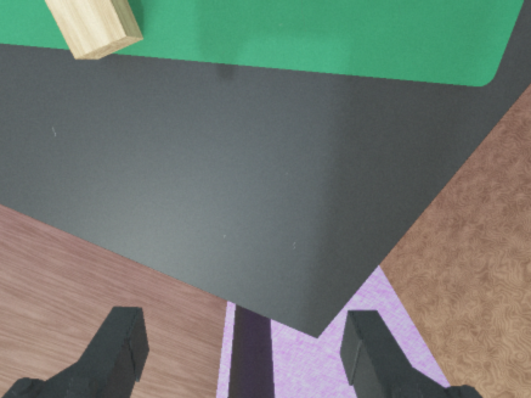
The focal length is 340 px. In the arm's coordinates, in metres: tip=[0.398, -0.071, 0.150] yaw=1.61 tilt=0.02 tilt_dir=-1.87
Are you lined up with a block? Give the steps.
Block: pixel (95, 26)
Spot straight below the gripper: (251, 174)
Gap right in the picture ≈ -0.098 m
Gap up in the picture ≈ 0.105 m
Picture right, in the arm's axes = (cos(yaw), sin(yaw)) = (cos(1.61), sin(1.61)) = (-0.039, 0.999)
Picture up, in the arm's axes = (-sin(yaw), cos(yaw)) = (-0.999, -0.039)
Move = gap right * picture right + gap up * picture up = -0.098 * (-0.039, 0.999) + 0.105 * (-0.999, -0.039) = (-0.101, -0.102) m
Target = tip + move = (0.398, -0.071) + (-0.101, -0.102) = (0.297, -0.173) m
Length of the move = sqrt((-0.101)^2 + (-0.102)^2) = 0.144 m
Lined up (within 0.02 m)? 0.144 >= 0.02, so no
